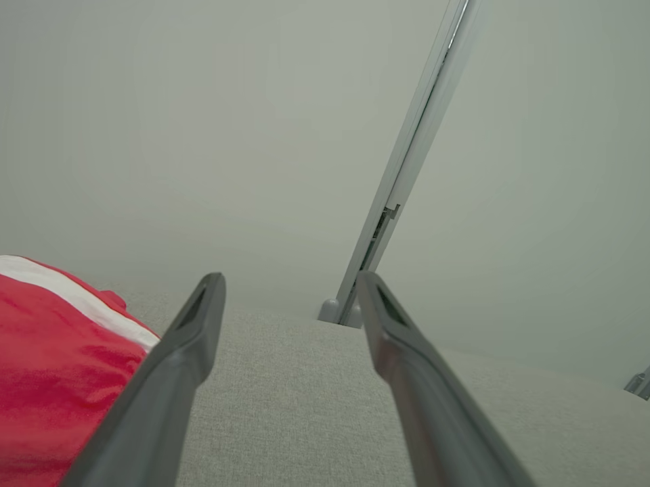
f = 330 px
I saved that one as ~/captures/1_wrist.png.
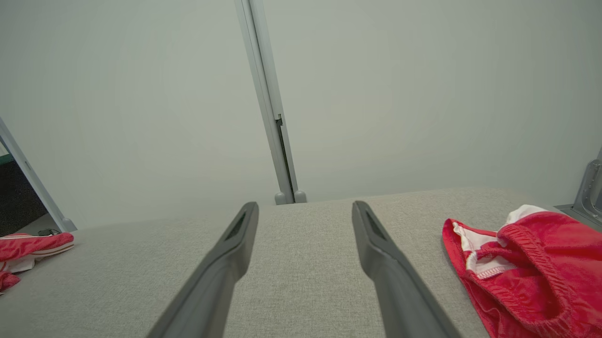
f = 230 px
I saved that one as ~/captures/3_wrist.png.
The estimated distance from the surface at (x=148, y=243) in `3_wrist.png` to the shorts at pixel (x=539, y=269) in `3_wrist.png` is 51.2 cm.
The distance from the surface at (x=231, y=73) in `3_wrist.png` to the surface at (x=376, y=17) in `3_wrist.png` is 41.0 cm.
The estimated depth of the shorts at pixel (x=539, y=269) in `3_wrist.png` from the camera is 17.6 cm.
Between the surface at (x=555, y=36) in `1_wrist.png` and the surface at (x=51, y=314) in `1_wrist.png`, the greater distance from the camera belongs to the surface at (x=555, y=36) in `1_wrist.png`.
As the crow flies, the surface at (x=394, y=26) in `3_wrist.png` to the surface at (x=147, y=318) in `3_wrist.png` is 75.5 cm.
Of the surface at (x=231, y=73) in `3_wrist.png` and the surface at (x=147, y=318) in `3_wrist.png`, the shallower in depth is the surface at (x=147, y=318) in `3_wrist.png`.
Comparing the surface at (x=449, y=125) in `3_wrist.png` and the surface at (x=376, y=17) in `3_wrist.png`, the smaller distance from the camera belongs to the surface at (x=376, y=17) in `3_wrist.png`.
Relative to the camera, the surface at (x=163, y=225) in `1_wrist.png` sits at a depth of 67.8 cm.
